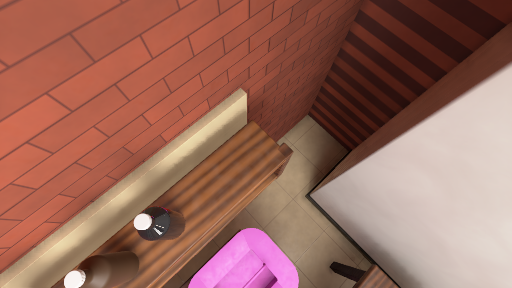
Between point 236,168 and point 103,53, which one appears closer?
point 103,53

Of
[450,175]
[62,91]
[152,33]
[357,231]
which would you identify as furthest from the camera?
[357,231]

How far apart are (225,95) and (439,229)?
1.144 meters

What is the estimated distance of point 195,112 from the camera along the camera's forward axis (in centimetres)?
96.5

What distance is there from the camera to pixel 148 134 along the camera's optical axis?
2.776 feet

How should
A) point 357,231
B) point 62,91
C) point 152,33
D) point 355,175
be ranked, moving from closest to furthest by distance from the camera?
point 62,91
point 152,33
point 355,175
point 357,231

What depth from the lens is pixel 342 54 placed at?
1.785m

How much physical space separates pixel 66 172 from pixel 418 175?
1231mm

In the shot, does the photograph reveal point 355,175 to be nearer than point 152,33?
No

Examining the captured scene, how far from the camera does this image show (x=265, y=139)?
3.451ft

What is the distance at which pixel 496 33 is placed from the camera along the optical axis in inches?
41.71

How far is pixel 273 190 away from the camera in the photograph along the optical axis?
7.997ft

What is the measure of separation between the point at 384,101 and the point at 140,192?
1.664 meters

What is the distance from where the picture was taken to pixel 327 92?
2209 mm

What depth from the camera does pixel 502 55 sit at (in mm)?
653

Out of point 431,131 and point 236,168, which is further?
point 236,168

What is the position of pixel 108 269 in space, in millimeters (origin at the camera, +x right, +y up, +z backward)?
(-409, -348, -689)

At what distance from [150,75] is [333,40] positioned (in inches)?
48.92

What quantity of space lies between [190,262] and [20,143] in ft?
6.465

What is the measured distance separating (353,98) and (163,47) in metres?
1.721

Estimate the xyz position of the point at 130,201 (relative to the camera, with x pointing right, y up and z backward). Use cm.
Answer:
(-51.9, -23.8, -102.7)

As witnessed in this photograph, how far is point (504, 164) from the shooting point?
0.705m

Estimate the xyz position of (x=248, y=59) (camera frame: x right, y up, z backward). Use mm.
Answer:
(-29, 327, -962)
